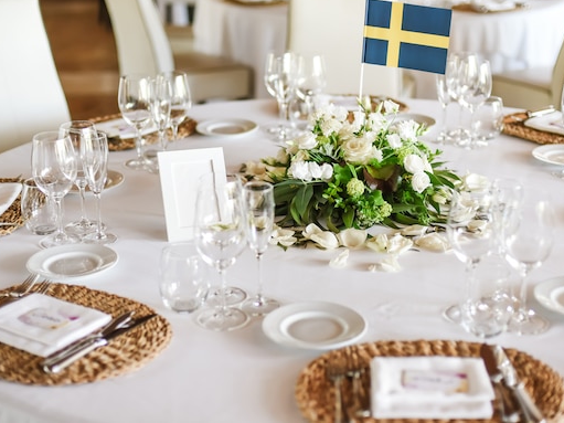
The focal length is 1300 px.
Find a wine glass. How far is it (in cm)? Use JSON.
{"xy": [220, 245], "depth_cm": 203.3}
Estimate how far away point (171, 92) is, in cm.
281.6
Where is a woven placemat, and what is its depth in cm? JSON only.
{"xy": [147, 138], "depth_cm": 296.3}
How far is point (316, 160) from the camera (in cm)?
240.3
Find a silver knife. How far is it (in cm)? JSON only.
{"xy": [92, 342], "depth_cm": 194.4}
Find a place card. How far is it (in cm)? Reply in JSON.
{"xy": [185, 186], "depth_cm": 235.4}
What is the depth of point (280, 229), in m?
2.354
